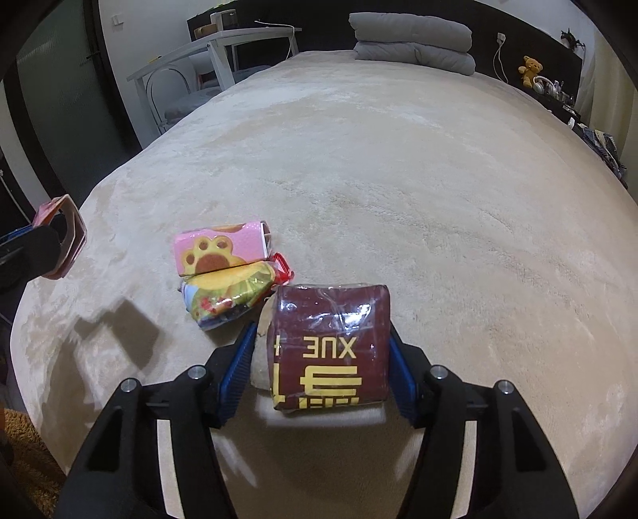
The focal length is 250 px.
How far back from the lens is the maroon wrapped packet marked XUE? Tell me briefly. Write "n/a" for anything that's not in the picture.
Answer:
That's 3.7 in.
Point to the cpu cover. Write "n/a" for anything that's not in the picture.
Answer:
n/a
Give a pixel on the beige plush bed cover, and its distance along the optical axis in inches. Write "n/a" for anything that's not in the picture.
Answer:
(398, 179), 7.8 in
